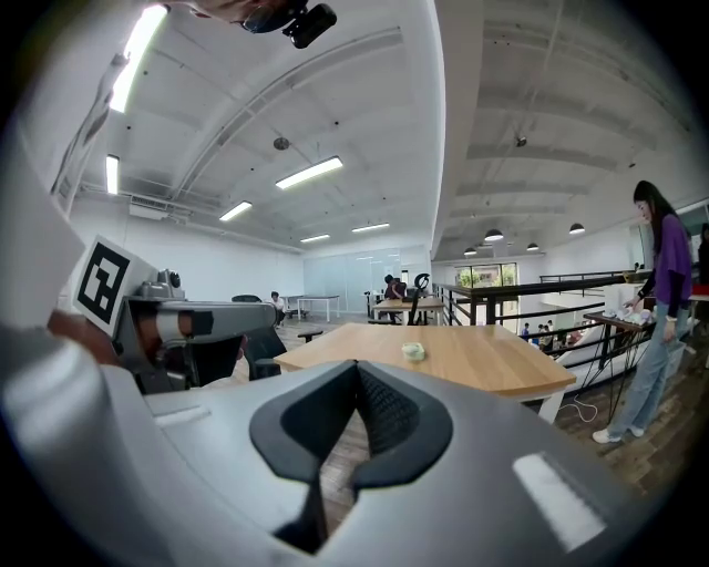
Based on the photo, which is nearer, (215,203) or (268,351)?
(268,351)

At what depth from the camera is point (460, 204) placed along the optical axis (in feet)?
14.818

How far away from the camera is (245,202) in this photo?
108.98 inches

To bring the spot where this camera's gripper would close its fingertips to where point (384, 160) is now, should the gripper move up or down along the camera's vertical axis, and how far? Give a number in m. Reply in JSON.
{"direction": "up", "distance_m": 2.542}

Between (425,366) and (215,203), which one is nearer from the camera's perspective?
(425,366)

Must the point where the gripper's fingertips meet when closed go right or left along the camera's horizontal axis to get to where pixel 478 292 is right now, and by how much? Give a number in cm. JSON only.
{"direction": "right", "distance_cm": 89.3}

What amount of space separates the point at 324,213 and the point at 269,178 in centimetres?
225.0

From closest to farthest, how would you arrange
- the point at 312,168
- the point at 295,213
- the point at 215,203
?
1. the point at 312,168
2. the point at 215,203
3. the point at 295,213

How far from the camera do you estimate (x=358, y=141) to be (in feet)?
8.186

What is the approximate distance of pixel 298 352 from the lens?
785 mm

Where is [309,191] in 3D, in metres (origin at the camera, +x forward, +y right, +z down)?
(4.018, -1.309, -2.354)

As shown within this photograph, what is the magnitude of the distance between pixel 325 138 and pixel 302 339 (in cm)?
389.7

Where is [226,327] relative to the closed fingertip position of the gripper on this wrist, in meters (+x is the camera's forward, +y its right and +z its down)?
(0.013, -0.108, -0.012)

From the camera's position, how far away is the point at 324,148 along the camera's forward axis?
2.627 m

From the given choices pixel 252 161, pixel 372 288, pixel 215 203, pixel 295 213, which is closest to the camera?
pixel 252 161

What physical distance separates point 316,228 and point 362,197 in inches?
109.88

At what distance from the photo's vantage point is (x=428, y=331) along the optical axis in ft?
3.376

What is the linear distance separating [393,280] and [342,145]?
2.822 metres

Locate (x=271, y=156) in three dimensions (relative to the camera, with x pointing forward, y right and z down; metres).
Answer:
(2.594, -1.692, -2.396)

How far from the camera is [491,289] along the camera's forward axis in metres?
1.067

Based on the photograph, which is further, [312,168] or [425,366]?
[312,168]

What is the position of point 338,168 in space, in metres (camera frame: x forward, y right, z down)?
(3.268, -0.457, -2.446)

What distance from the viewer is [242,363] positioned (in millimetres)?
2091

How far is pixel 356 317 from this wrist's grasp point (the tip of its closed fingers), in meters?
5.293

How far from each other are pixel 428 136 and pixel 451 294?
2736 millimetres

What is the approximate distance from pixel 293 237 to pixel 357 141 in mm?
4692

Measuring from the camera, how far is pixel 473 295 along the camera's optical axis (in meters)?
1.110
